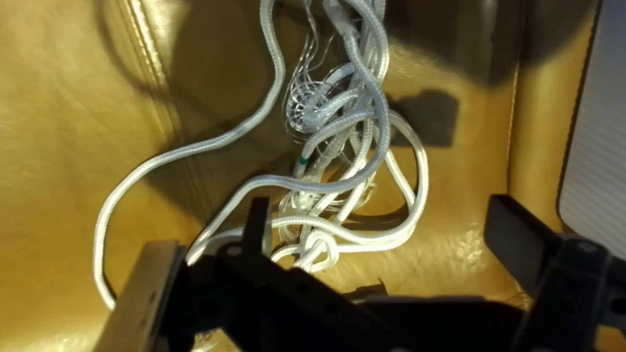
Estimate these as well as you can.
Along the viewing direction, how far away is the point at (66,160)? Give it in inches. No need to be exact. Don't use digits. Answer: nine inches
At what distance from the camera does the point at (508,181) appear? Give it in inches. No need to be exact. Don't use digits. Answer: eleven inches
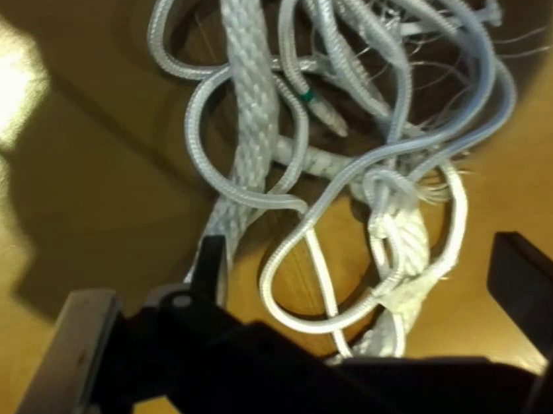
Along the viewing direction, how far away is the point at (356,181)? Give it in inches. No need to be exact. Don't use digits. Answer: ten inches
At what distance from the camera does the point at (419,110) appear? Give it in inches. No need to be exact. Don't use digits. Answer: nine inches
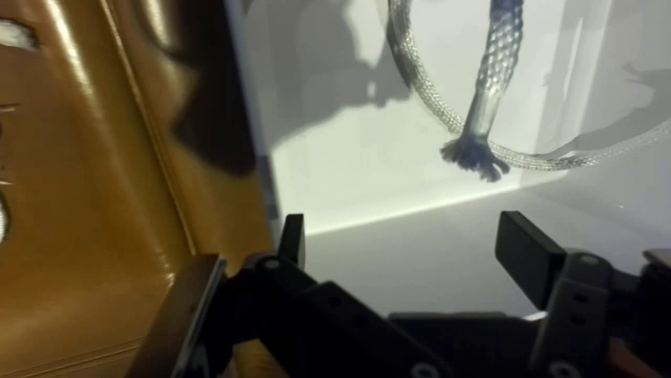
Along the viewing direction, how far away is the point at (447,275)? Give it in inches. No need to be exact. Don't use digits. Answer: fourteen inches
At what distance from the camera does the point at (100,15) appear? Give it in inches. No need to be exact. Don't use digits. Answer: ten inches
